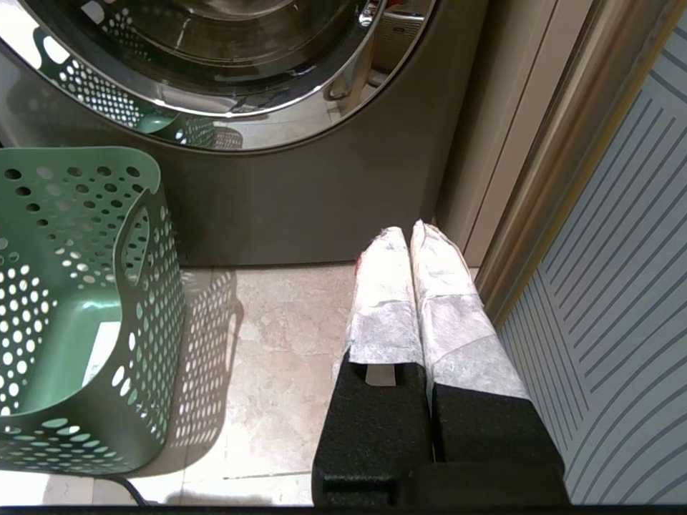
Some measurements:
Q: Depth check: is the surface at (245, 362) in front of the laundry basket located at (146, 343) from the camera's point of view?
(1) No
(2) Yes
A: (1)
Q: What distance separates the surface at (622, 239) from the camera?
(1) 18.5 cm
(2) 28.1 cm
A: (2)
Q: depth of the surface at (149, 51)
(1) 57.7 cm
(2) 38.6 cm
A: (1)
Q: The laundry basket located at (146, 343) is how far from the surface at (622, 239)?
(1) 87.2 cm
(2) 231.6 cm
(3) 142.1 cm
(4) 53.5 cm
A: (4)
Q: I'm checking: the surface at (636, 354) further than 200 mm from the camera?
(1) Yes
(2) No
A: (1)
